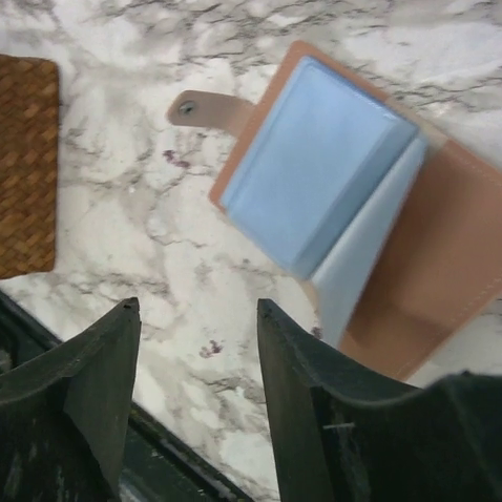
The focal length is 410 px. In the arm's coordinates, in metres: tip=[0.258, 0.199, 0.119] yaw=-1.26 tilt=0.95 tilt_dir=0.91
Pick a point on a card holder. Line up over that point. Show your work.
Card holder: pixel (467, 233)
Spot straight below the gripper: (312, 269)
Gap right in the image ≈ 0.075 m
Gap up in the image ≈ 0.024 m
Image right, in the arm's axes = (cos(yaw), sin(yaw)) = (cos(-1.26), sin(-1.26)) = (0.306, -0.952)
Image up, in the arm's axes = (-sin(yaw), cos(yaw)) = (0.952, 0.306)
Move = gap right × image right + gap up × image up = 0.075 × (0.306, -0.952) + 0.024 × (0.952, 0.306) = (0.046, -0.064) m
Target = tip + move = (0.258, 0.199) + (0.046, -0.064) = (0.304, 0.135) m
Length of the move = √(0.046² + (-0.064)²) = 0.079 m
Lined up already (within 0.02 m)? 0.079 ≥ 0.02, so no
